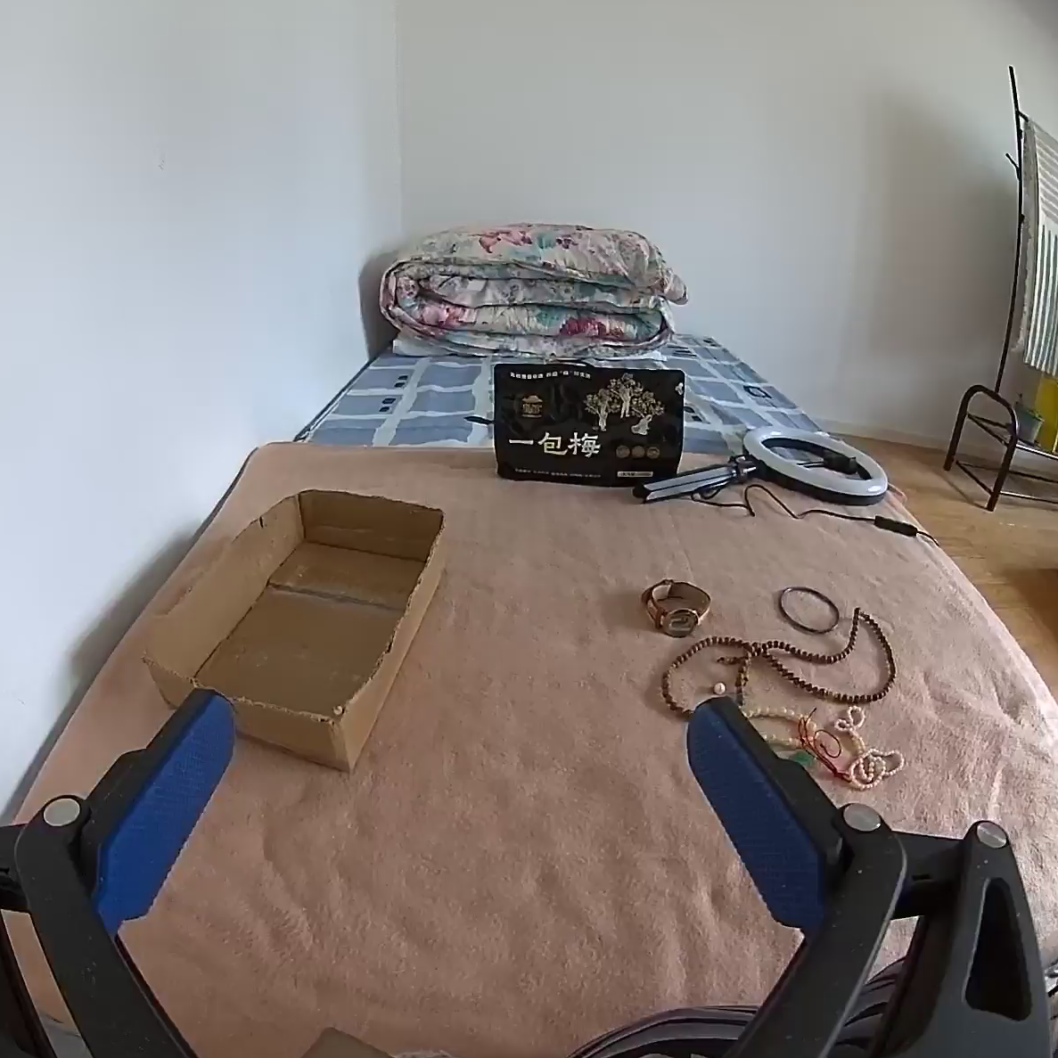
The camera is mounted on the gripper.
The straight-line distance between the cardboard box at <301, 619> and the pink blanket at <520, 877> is 28.6 centimetres.
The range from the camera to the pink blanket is 28.0 centimetres.
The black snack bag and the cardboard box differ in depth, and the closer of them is the cardboard box.
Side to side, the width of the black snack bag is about 14.6 centimetres.
